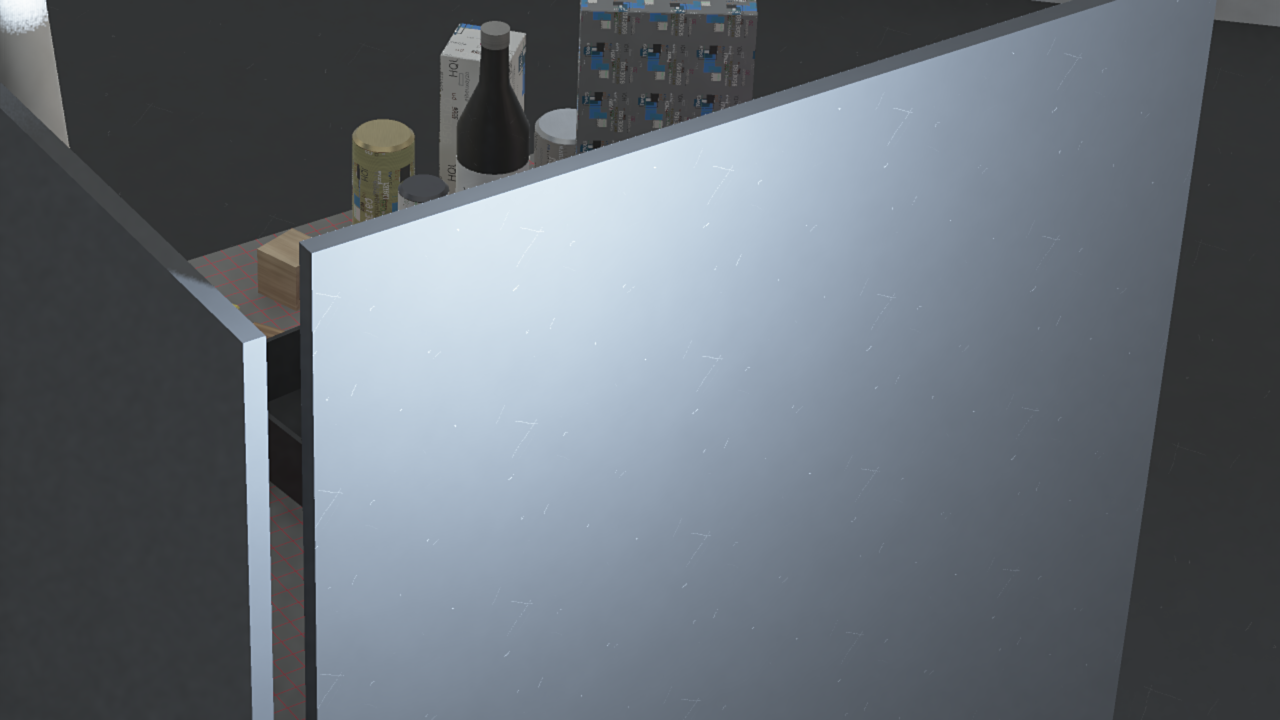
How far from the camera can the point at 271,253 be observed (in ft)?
12.48

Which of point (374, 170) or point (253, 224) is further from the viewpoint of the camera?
point (253, 224)

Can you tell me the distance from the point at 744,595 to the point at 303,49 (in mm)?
2845

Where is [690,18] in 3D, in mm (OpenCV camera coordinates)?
(51, -347, 3713)

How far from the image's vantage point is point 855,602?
3448mm

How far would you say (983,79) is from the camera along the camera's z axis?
3.19m

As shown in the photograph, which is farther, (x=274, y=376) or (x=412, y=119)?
(x=412, y=119)

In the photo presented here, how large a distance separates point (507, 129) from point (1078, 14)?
2.446 ft

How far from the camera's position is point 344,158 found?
225.84 inches

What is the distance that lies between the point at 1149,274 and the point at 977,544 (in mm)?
307

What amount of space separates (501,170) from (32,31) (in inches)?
23.87

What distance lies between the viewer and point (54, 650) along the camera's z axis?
11.213 feet

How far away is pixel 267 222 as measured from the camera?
5570mm

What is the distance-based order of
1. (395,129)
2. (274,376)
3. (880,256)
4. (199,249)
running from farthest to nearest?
(199,249), (395,129), (274,376), (880,256)

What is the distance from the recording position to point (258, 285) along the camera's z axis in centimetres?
383.5

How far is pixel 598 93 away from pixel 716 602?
66.5 cm

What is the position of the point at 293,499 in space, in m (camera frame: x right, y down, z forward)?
(-0.335, 0.135, 3.537)

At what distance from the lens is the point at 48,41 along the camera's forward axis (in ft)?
11.01

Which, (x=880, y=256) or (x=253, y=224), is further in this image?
(x=253, y=224)

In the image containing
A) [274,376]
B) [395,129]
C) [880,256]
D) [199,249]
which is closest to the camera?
[880,256]

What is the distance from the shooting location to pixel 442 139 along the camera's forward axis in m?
3.93

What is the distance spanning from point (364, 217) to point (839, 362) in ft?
2.68

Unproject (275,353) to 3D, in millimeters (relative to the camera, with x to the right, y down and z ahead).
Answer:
(-364, -6, 3644)
